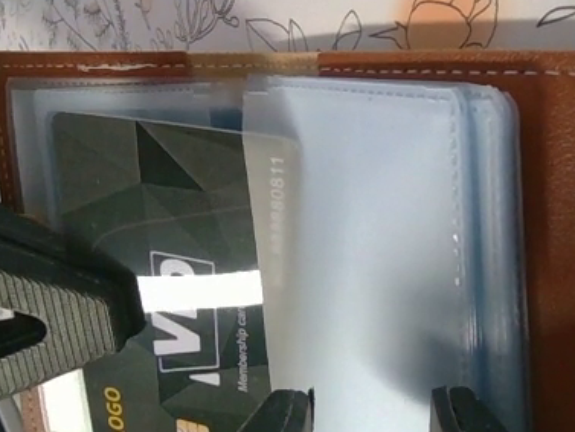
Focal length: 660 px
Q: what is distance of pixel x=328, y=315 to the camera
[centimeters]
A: 11.5 cm
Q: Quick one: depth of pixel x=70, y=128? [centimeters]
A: 14.8 cm
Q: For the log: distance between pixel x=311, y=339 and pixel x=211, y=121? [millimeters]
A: 46 mm
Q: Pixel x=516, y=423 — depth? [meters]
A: 0.088 m
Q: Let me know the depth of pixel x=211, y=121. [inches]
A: 5.1 in
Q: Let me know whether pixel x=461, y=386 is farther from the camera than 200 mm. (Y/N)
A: N
